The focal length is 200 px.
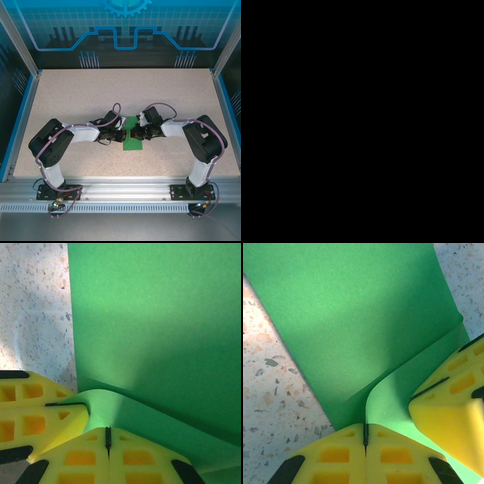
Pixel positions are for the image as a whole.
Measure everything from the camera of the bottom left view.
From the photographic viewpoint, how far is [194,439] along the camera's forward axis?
0.231ft

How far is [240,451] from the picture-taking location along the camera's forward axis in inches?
2.49

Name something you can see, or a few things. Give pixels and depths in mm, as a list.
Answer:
- sheet (171, 328): 72 mm

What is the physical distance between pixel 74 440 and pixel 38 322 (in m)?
0.091

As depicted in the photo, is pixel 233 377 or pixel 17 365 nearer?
pixel 233 377

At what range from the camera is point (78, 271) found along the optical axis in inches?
3.84

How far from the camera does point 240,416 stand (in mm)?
64

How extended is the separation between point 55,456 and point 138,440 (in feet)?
0.103

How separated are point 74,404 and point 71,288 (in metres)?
0.062

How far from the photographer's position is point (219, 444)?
0.066 meters

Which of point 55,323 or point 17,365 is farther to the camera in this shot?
point 17,365

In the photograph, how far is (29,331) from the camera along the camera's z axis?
0.145 metres

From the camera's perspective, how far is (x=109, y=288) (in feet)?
0.285

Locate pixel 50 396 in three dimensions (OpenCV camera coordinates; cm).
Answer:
(-3.7, 1.7, 10.2)

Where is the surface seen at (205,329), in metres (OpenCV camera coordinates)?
(0.027, -0.011, 0.065)

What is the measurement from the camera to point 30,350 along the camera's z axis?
0.497 feet

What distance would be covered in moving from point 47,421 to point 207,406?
69 mm
